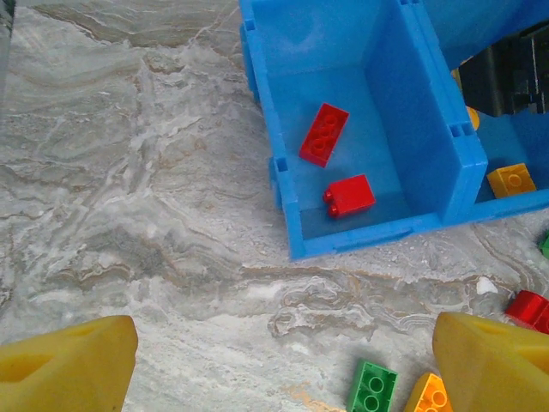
**Question:** What is the remaining forward travel for the fingers to reach the blue tray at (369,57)?
A) 5.7 in
B) 3.7 in
C) 13.9 in
D) 8.9 in
**Answer:** C

**Question:** To get the tool pointing straight at the blue tray, which way do I go and by how much?
A) 3.9 in left / 2.4 in up
B) 3.9 in right / 2.4 in down
C) 3.9 in right / 2.4 in up
D) 3.9 in left / 2.4 in down
**Answer:** C

**Question:** left/right distance from the fingertips to the green brick at (374,382)
A) 3.3 in left
B) 3.3 in right
**Answer:** B

**Question:** find the forward offset of the green brick at (374,382) from the fingertips along the tool axis
A) 1.5 in
B) 2.9 in
C) 5.5 in
D) 10.4 in
**Answer:** C

**Question:** Along the line the hand is pointing, how far ahead of the fingertips does the red lego at (330,120) lie?
A) 5.9 in
B) 2.9 in
C) 12.2 in
**Answer:** C

**Question:** To have my jaws aim straight at the green brick at (374,382), which way in my camera view: up or down?
A) down
B) up
**Answer:** A

**Question:** Where is the red lego at (330,120) left-right relative to the gripper fingers, and how far?
A) 2.1 in left
B) 2.1 in right
**Answer:** B

